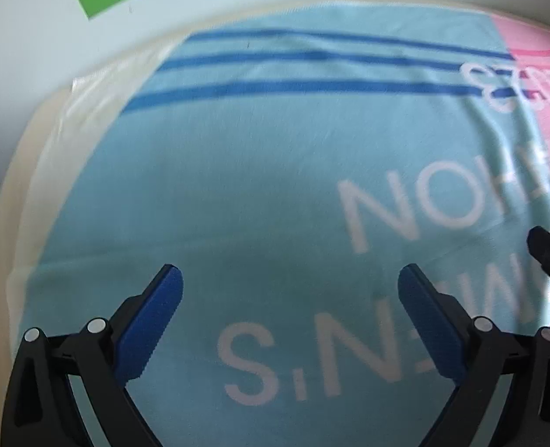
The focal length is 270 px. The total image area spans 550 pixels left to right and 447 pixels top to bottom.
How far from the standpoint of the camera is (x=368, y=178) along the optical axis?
0.156 meters

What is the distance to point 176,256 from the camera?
15.8cm

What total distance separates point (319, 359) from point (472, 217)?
12.2cm

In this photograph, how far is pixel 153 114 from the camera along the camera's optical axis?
21.5 centimetres

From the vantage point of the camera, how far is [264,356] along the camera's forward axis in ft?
0.422

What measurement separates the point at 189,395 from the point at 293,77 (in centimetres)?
24.0

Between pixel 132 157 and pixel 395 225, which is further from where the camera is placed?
pixel 132 157

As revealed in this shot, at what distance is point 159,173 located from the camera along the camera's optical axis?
0.186 m

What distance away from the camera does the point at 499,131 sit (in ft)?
0.489

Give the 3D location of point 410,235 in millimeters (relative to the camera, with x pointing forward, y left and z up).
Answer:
(138, -76, -8)

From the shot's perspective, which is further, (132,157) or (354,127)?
(132,157)

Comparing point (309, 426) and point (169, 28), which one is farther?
point (169, 28)

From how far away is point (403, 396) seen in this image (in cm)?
10.7

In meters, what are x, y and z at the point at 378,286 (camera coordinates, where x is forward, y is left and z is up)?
(0.132, -0.053, -0.034)

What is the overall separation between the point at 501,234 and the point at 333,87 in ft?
0.538

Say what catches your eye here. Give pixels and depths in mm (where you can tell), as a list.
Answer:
- towel (272,186): 165 mm
- white table (45,127)

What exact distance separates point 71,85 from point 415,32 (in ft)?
1.612

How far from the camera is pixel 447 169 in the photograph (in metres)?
0.148
